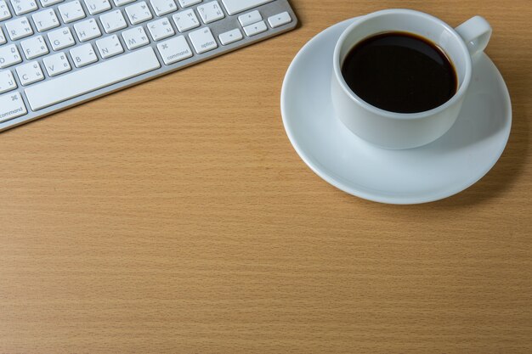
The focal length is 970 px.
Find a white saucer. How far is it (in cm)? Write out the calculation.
Pixel: (392, 165)
Opposite edges: (283, 115), (500, 153)
Apparent size = sqrt((500 - 283)^2 + (153 - 115)^2) = 220 px
Actual size: about 14.5 cm
Depth = focal length * actual size / apparent size = 970 * 14.5 / 220 = 63.9 cm
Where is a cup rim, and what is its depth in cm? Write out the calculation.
Pixel: (398, 114)
Opposite edges: (333, 56), (469, 78)
Apparent size = sqrt((469 - 333)^2 + (78 - 56)^2) = 138 px
Actual size: about 8.5 cm
Depth = focal length * actual size / apparent size = 970 * 8.5 / 138 = 59.7 cm
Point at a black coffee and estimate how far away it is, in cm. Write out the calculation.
Pixel: (400, 73)
Opposite edges: (343, 63), (456, 82)
Apparent size = sqrt((456 - 343)^2 + (82 - 63)^2) = 115 px
Actual size: about 7.4 cm
Depth = focal length * actual size / apparent size = 970 * 7.4 / 115 = 62.4 cm
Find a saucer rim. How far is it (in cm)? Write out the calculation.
Pixel: (362, 189)
Opposite edges: (280, 109), (486, 172)
Apparent size = sqrt((486 - 280)^2 + (172 - 109)^2) = 215 px
Actual size: about 13.7 cm
Depth = focal length * actual size / apparent size = 970 * 13.7 / 215 = 61.8 cm
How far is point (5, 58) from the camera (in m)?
0.664
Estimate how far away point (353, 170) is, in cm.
62.6
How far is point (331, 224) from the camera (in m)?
0.626
